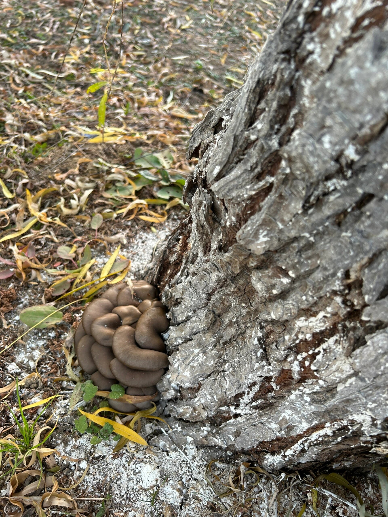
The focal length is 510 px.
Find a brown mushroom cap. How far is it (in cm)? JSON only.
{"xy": [136, 352], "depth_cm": 57.9}
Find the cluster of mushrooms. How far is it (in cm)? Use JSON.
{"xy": [125, 342], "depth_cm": 58.7}
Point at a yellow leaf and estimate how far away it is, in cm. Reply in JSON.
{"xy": [116, 428], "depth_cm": 59.2}
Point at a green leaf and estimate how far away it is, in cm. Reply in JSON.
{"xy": [40, 315], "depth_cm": 67.6}
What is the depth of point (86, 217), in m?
0.829
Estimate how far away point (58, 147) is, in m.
0.932
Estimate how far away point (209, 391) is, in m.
0.565
